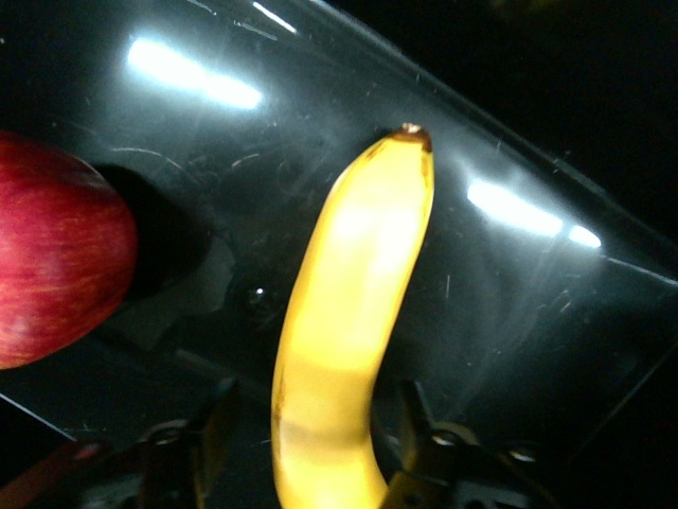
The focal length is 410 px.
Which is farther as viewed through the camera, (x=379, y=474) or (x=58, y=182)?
(x=379, y=474)

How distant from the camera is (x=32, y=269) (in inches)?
4.24

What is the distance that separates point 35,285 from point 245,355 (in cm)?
8.6

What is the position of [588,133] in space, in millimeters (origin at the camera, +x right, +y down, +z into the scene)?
(91, -46, 150)

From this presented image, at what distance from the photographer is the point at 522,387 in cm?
17.1

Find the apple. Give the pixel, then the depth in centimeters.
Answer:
(58,260), 11.2 centimeters

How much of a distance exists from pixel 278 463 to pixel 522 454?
0.264ft

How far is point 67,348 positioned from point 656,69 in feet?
0.855

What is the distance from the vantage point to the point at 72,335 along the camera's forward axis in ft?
0.410

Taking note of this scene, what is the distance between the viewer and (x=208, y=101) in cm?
15.8

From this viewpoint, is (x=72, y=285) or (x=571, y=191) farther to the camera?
(x=571, y=191)

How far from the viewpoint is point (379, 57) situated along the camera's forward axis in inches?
5.93

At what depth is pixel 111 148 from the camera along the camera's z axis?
0.164 metres

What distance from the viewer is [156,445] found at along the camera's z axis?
0.111 m

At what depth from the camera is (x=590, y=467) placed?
167mm

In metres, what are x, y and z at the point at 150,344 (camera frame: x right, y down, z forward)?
(-0.084, 0.037, 0.179)

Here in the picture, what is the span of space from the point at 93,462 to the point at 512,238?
153mm

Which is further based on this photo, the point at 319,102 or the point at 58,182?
the point at 319,102

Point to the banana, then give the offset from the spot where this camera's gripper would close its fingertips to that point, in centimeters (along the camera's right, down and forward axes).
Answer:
(350,318), offset (1.3, -4.4, -3.7)
